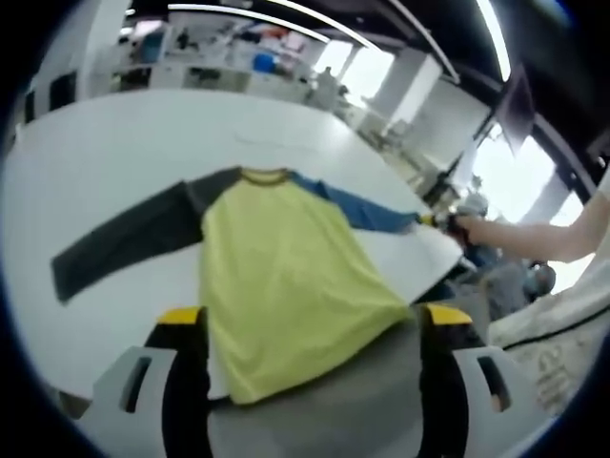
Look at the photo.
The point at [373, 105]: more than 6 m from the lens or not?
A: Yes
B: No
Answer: B
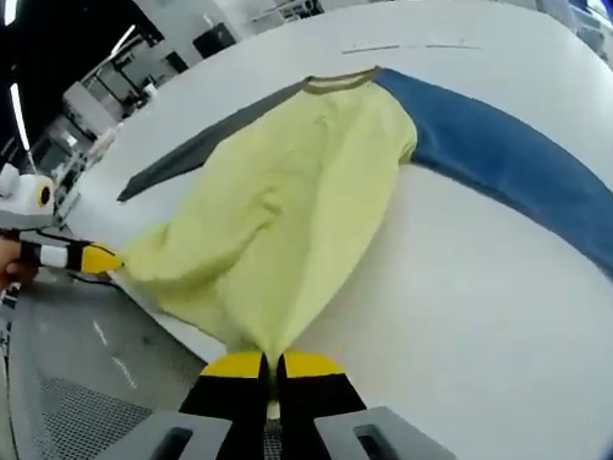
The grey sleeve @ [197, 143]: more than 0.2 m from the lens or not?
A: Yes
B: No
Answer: A
